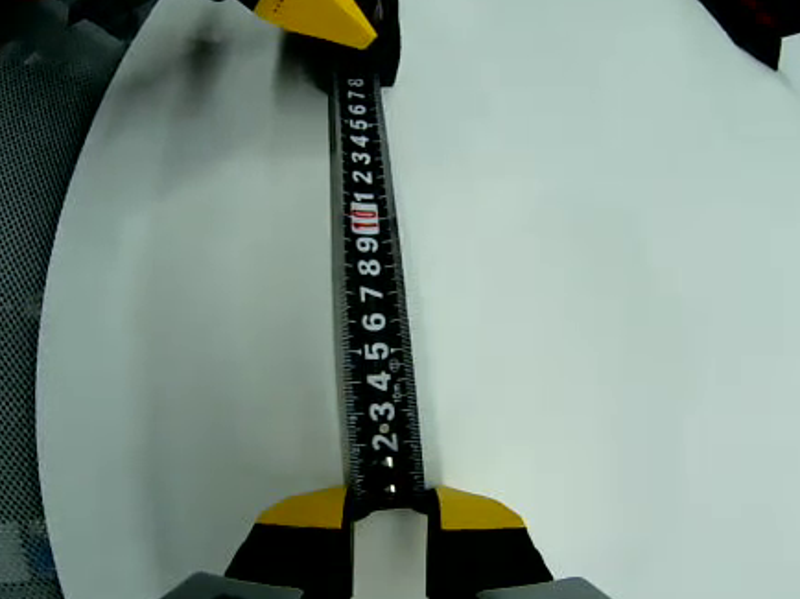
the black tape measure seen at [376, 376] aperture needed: 2.1 centimetres
